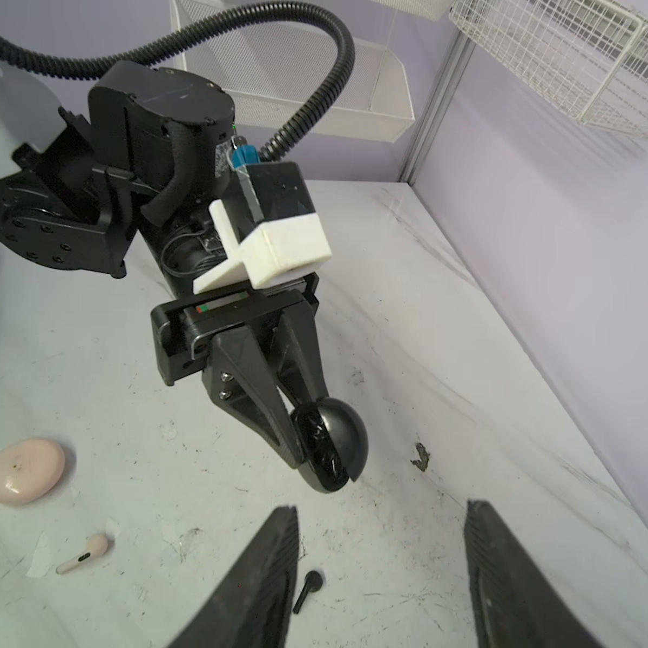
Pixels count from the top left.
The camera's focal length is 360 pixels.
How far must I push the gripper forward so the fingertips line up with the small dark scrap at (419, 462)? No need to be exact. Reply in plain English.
Looks like 26 centimetres.
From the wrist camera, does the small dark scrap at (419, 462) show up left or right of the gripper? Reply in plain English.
From what I can see, right.
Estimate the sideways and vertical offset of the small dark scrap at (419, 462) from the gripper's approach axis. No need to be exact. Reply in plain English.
Shift 5 centimetres right and 25 centimetres down.
